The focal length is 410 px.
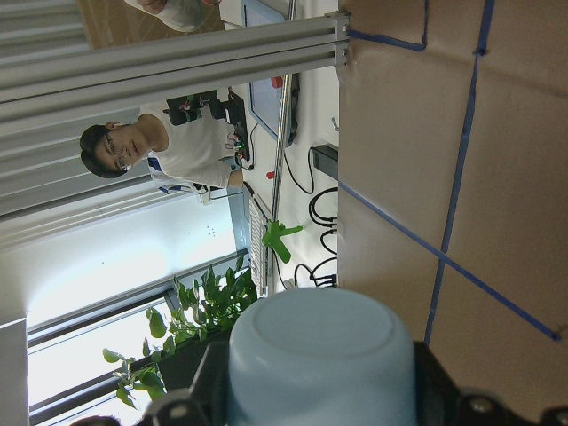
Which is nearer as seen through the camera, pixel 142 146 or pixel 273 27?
pixel 273 27

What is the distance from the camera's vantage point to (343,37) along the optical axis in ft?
1.823

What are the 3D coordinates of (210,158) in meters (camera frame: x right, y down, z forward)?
(-0.302, -0.220, 1.660)

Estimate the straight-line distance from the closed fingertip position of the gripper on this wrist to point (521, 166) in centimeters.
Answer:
34.2

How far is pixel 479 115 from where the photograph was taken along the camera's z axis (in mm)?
427

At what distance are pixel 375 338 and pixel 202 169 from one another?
1625 millimetres

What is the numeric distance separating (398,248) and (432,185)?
5.40 inches

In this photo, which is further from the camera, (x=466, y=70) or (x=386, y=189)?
(x=386, y=189)

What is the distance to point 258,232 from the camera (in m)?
1.369

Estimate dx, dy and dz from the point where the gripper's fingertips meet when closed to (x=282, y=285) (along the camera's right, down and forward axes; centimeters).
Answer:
(-2.2, 18.5, 122.4)

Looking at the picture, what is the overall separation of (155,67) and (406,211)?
0.373 meters

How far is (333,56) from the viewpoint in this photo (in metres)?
0.566

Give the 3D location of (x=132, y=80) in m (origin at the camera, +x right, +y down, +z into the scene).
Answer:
(-0.170, -0.147, 0.457)

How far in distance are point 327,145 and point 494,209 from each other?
1.478 feet

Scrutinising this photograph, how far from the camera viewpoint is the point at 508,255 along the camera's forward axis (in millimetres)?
448

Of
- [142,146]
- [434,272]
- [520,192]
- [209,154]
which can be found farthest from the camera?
[209,154]

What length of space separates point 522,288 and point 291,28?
1.340 ft

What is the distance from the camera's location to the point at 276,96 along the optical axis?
0.938m

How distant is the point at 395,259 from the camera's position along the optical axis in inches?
25.22

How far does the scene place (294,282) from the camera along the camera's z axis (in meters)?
1.276

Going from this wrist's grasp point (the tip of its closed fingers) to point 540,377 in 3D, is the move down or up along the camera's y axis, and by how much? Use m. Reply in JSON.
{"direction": "down", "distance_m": 0.127}

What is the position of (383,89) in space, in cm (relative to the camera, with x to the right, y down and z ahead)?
(12.9, -16.3, 54.3)

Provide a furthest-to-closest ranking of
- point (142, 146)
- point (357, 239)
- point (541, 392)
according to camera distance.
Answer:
point (142, 146) > point (357, 239) > point (541, 392)

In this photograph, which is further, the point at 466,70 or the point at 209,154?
the point at 209,154

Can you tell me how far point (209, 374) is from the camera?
0.129m

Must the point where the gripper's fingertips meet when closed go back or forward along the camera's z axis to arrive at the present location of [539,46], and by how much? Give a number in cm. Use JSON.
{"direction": "forward", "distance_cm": 19.3}

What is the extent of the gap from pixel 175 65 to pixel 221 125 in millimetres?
1161
